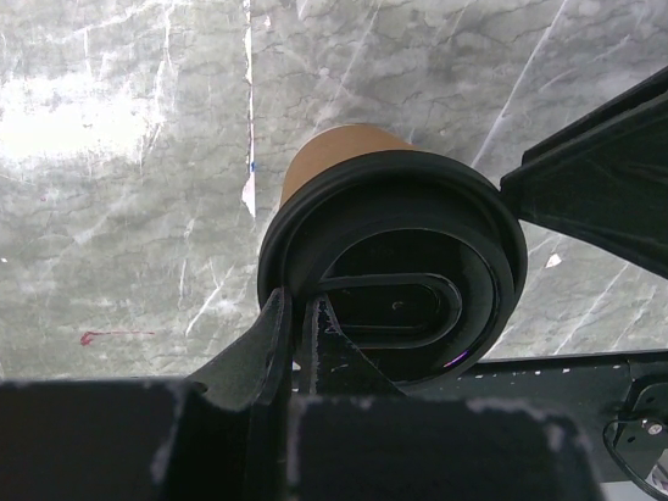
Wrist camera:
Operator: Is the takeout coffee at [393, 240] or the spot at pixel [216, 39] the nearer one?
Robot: The takeout coffee at [393, 240]
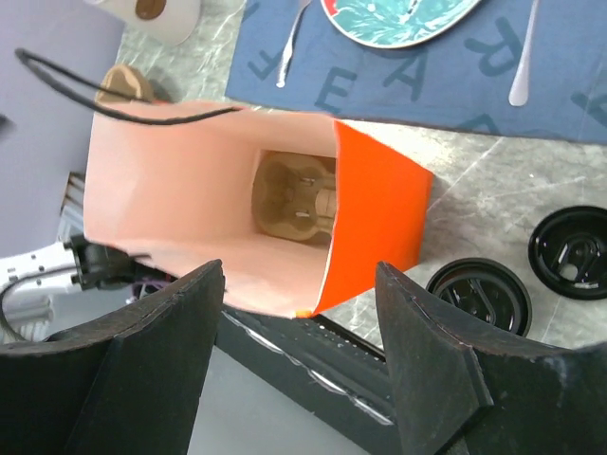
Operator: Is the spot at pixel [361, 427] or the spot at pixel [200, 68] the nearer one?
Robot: The spot at pixel [361, 427]
